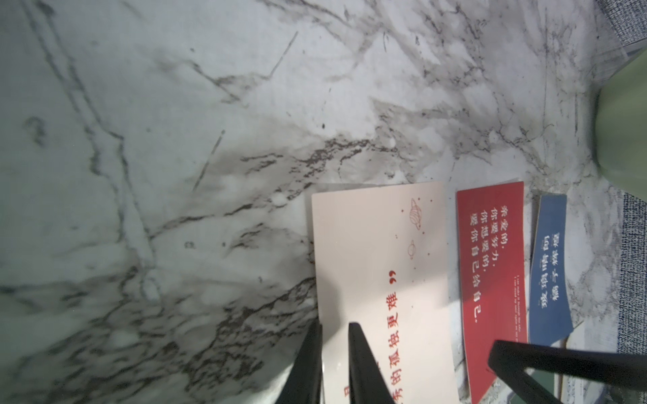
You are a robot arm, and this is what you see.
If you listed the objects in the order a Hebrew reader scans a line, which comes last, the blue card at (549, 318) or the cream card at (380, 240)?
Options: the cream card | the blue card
the cream card
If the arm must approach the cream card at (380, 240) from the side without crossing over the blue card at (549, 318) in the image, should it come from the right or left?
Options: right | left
left
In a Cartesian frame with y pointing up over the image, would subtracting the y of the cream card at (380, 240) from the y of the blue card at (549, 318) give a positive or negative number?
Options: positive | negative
negative
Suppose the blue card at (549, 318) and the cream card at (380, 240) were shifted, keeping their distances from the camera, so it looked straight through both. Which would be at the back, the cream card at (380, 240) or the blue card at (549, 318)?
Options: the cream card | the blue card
the blue card
